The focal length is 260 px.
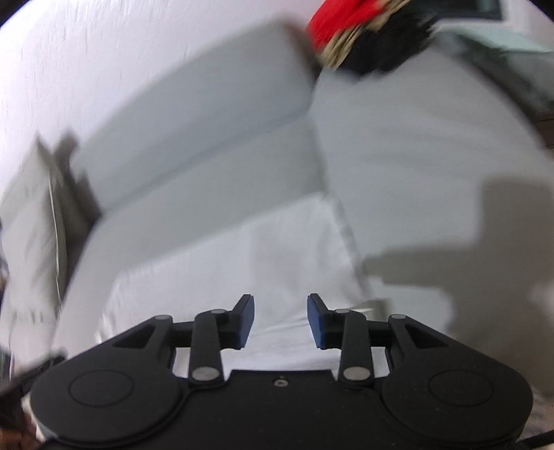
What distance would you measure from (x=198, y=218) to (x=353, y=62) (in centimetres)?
42.0

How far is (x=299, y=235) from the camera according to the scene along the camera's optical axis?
1.117ft

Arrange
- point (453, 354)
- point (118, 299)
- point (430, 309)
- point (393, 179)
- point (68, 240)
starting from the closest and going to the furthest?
point (453, 354) → point (430, 309) → point (393, 179) → point (118, 299) → point (68, 240)

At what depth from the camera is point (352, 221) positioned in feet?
0.961

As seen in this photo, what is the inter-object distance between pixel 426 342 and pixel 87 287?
0.738 meters

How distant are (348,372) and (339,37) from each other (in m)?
0.533

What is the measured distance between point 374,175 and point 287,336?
0.692 feet

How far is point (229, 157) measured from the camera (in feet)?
1.785

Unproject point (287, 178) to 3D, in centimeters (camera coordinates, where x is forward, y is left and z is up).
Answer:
(42.0, -0.7, 9.9)

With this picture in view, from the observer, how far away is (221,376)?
0.055m

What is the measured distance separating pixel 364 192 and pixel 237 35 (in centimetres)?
50.7

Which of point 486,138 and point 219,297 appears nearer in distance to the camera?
point 486,138

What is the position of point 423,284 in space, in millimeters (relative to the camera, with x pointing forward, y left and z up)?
(202, -126, -42)

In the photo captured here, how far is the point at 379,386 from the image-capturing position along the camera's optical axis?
52 mm

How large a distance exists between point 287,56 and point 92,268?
0.752 m

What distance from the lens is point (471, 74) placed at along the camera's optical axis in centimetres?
26.5

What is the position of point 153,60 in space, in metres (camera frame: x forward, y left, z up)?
(0.566, 0.393, 0.538)

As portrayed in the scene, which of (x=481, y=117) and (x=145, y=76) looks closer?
(x=481, y=117)

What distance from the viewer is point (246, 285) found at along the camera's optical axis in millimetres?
326

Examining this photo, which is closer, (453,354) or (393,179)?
(453,354)

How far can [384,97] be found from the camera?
327 millimetres

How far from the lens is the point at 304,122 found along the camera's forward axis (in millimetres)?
508

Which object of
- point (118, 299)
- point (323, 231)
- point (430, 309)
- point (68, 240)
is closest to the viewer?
point (430, 309)
